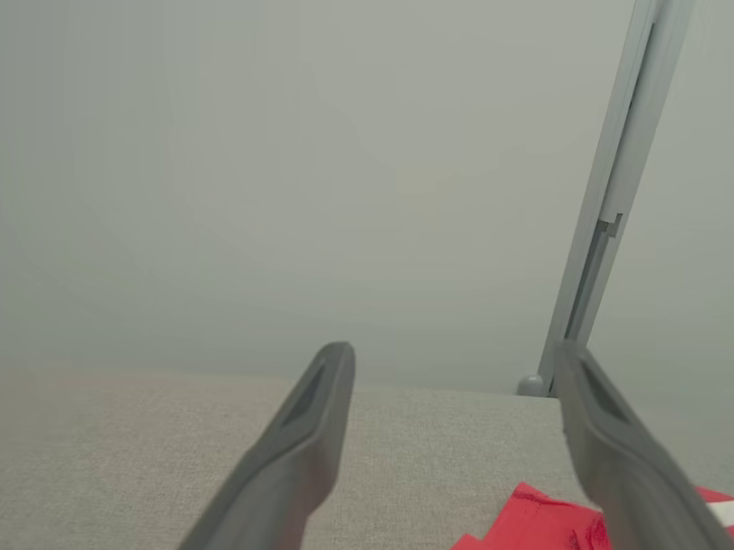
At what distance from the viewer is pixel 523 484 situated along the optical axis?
0.937 ft

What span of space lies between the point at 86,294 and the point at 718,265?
86.4cm

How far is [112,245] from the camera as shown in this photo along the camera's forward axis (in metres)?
0.669

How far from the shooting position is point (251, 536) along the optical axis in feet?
0.217

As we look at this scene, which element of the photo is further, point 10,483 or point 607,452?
point 10,483

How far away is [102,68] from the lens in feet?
1.989

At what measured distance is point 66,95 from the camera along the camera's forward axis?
61.6 cm

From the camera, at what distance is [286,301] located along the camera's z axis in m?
0.692

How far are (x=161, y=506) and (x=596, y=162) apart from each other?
60.4 cm

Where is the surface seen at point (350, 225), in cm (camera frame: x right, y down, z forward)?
(-1.9, -6.1, 65.9)

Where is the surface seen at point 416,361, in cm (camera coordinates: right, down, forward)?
(7.1, 12.6, 72.1)

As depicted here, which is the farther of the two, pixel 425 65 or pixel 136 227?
pixel 136 227

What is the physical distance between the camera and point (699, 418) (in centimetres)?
41.7

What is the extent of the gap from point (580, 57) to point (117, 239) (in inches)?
23.61

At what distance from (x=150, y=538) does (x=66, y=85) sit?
1.735 feet

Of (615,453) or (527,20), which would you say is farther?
(527,20)

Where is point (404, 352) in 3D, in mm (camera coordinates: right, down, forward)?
(53, 112, 717)

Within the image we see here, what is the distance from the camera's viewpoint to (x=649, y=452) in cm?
6.7

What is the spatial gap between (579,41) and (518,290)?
1.056ft

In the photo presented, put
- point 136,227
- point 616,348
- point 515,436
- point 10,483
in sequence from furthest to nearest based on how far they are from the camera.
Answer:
1. point 616,348
2. point 136,227
3. point 515,436
4. point 10,483

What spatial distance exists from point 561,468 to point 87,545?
278 millimetres

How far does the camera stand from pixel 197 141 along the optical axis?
2.067 feet

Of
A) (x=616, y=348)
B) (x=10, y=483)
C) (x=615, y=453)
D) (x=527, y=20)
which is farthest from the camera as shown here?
(x=616, y=348)
